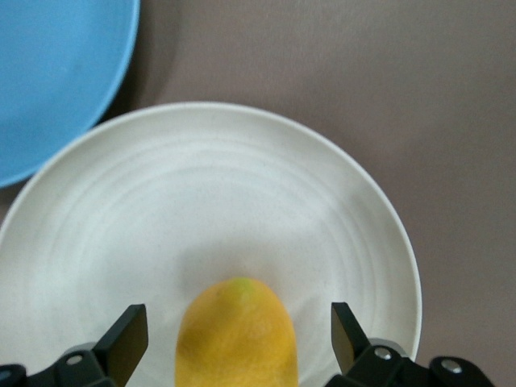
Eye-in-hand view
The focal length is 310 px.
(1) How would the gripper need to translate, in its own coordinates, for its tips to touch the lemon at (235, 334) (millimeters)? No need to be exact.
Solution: Left 1mm / down 4mm / back 17mm
